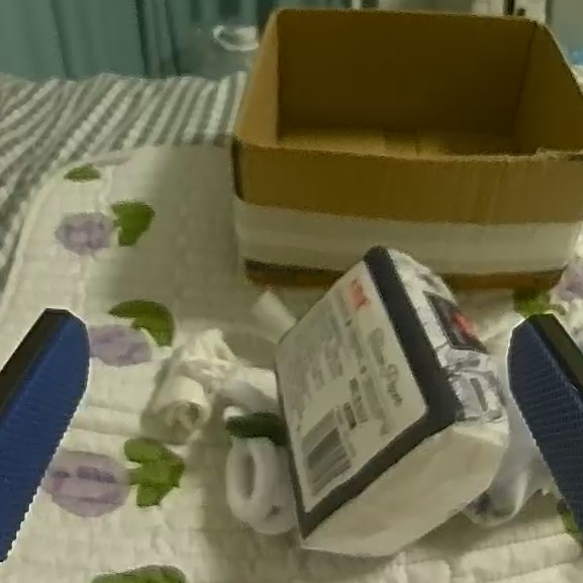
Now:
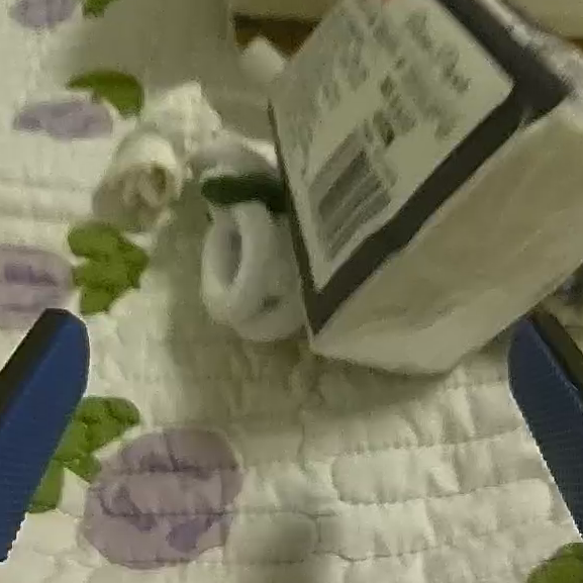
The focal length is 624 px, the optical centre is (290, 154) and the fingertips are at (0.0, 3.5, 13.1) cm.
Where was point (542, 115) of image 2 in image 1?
[441, 429]
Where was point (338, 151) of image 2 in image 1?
[321, 423]
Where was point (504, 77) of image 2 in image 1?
[422, 401]
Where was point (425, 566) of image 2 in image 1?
out of view
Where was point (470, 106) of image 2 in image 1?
[400, 417]
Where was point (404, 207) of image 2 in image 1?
[358, 472]
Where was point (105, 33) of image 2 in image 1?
[139, 264]
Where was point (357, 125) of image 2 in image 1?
[333, 409]
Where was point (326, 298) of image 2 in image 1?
[311, 518]
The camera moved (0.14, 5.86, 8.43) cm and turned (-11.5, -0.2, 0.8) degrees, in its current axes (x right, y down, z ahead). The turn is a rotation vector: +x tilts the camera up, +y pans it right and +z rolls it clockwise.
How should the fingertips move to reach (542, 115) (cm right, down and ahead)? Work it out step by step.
Match in image 1: (441, 429)
Lens distortion: too large to triangulate
Estimated depth ≈ 11.5 cm
Right of the camera ≈ 4.9 cm
Down from the camera ≈ -0.8 cm
Offset = (right, down, depth) − fingertips = (4.9, -0.8, 11.5) − (0.0, 3.5, 13.1) = (4.9, -4.3, -1.6) cm
Between the fingers? no
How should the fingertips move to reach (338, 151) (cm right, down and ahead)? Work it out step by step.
Match in image 1: (321, 423)
Lens distortion: too large to triangulate
Estimated depth ≈ 16.2 cm
Right of the camera = (x − centre x) × depth / focal length = (338 − 290) × 16.2 / 624 = 1.2 cm
Down from the camera = (y − centre y) × depth / focal length = (151 − 154) × 16.2 / 624 = -0.1 cm
Offset = (right, down, depth) − fingertips = (1.2, -0.1, 16.2) − (0.0, 3.5, 13.1) = (1.2, -3.6, 3.1) cm
Between the fingers? no
